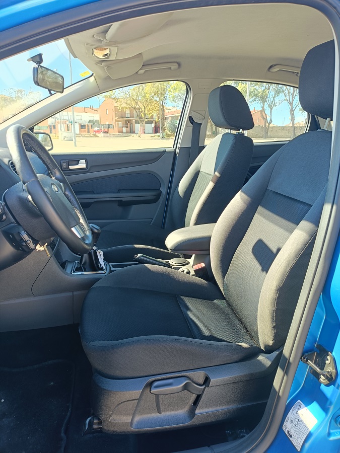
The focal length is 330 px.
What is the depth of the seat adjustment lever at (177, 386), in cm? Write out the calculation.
Edges: (150, 385), (206, 385)
Actual size ≈ 13.0 cm
Size in pixels = 206 − 150 = 56 px
Depth = focal length × actual size ÷ size in pixels = 330 × 13.0 ÷ 56 = 76.6 cm
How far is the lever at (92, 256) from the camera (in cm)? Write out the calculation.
Edges: (89, 224), (94, 272)
Actual size ≈ 19.0 cm
Size in pixels = √((94 − 89)² + (272 − 224)²) = 48 px
Depth = focal length × actual size ÷ size in pixels = 330 × 19.0 ÷ 48 = 130.6 cm
